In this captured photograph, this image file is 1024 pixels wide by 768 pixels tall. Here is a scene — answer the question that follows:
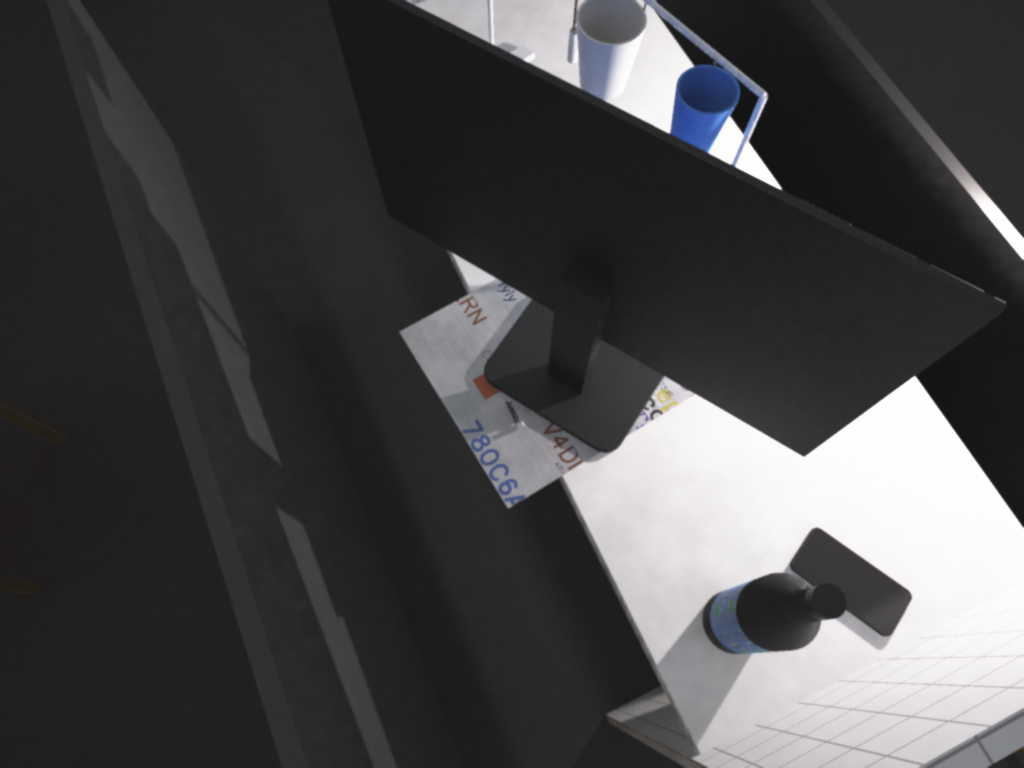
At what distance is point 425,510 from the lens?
1.86 meters

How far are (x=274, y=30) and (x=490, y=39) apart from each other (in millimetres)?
1630

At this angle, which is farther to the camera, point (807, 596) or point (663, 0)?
point (663, 0)

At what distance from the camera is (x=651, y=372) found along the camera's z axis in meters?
1.02

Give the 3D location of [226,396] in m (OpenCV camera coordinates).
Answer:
(-0.355, 0.016, 0.909)

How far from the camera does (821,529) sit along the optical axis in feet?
3.10

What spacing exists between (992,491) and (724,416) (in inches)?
14.16

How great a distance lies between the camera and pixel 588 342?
0.86m

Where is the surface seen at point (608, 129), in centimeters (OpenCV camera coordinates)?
(7.6, -20.0, 57.6)

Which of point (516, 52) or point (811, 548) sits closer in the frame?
point (811, 548)

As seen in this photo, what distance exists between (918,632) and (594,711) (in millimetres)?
951

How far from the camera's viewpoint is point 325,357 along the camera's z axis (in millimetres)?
2011

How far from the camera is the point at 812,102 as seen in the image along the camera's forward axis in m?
1.23

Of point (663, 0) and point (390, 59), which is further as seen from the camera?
point (663, 0)

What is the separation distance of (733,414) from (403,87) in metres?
0.51

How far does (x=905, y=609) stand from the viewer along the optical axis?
0.91m

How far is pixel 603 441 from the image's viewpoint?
0.99 metres
